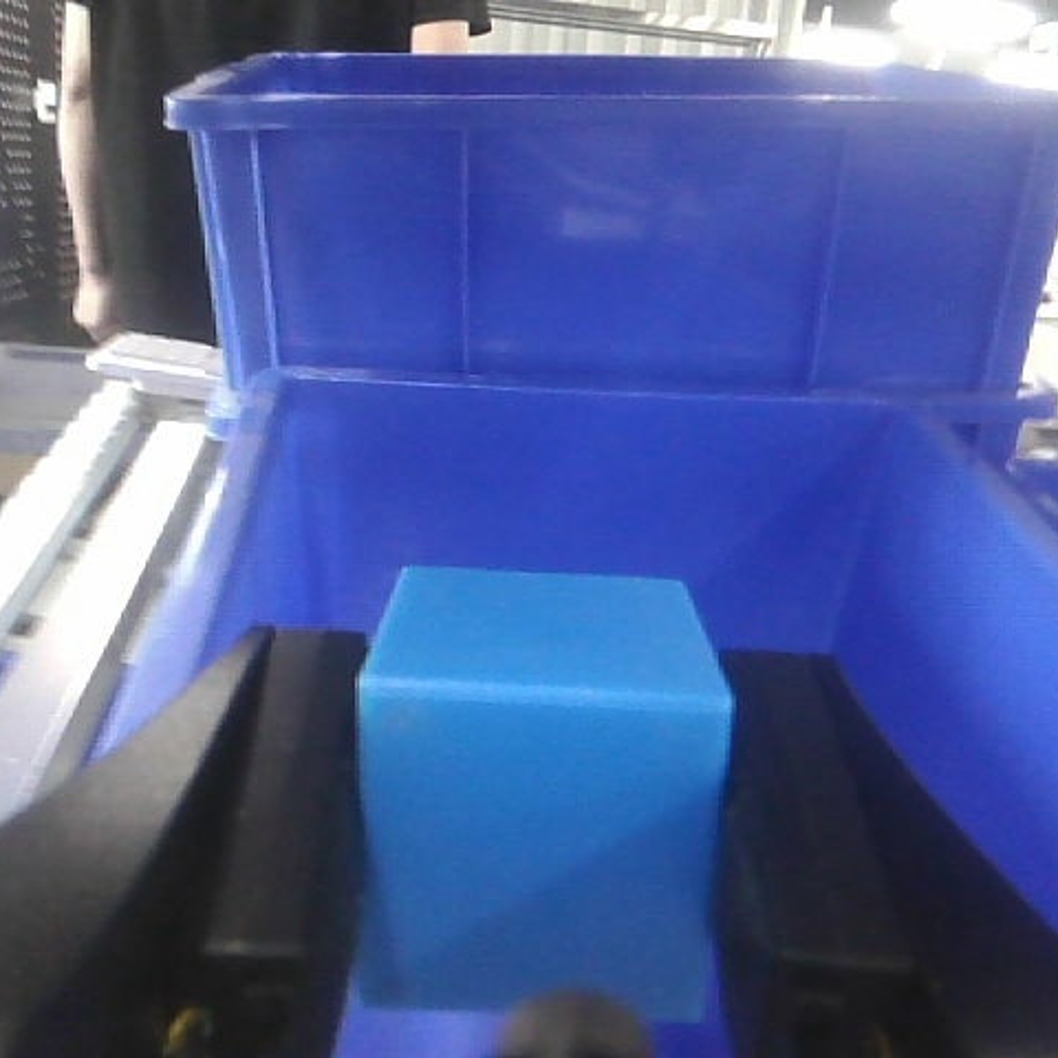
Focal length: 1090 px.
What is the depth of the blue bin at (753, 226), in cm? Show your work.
Actual size ~ 43.6 cm
Edges: (204, 217), (1054, 231)
Size in the image = sqrt((1054 - 204)**2 + (231 - 217)**2) = 850 px
Distance = focal length * actual size / size in the image = 1090 * 43.6 / 850 = 55.9 cm
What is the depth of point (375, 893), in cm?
11.3
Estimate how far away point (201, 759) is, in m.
0.092
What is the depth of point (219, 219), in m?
0.540
